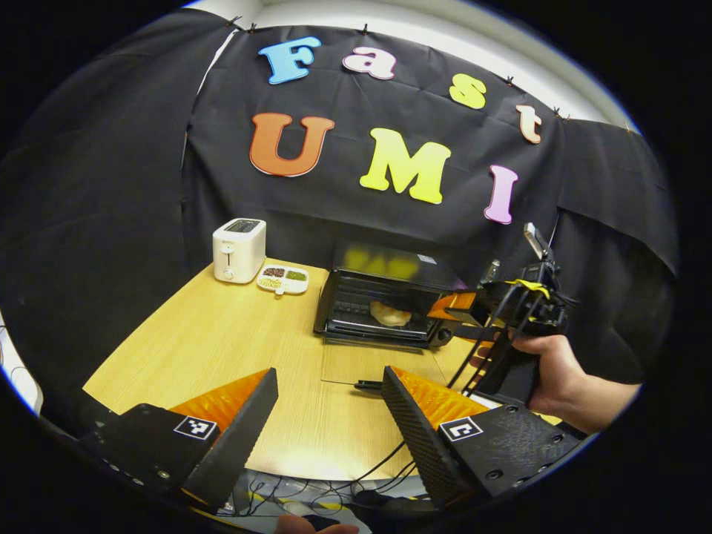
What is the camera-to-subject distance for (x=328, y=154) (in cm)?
74.7

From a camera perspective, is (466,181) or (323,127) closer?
(323,127)

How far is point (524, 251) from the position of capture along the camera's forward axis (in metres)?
0.926

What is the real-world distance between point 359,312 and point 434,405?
1.512 feet

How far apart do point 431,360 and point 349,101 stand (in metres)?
0.963

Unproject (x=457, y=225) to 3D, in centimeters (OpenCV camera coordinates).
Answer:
(41.3, -19.2, 88.2)

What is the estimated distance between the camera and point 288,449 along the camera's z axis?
231 millimetres

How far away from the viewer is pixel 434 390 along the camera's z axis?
10.8 centimetres

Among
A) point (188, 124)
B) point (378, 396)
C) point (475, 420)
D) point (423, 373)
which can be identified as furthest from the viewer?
point (188, 124)

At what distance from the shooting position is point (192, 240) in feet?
2.529

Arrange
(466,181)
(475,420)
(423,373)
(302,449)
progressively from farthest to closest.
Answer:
(466,181) → (423,373) → (302,449) → (475,420)

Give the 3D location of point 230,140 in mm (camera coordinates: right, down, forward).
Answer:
(-438, -526, 650)

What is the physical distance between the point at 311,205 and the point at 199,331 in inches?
23.66

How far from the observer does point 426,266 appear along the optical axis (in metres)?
0.558

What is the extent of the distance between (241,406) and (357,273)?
363mm

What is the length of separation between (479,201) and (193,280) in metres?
1.069

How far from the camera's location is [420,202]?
2.758 feet

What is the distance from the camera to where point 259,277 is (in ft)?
2.127

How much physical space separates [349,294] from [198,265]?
2.217 ft

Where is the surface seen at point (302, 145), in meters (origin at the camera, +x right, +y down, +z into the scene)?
(-0.180, -0.489, 0.720)

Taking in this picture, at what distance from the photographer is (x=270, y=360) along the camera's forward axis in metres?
0.398

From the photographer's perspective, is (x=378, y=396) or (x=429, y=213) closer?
(x=378, y=396)
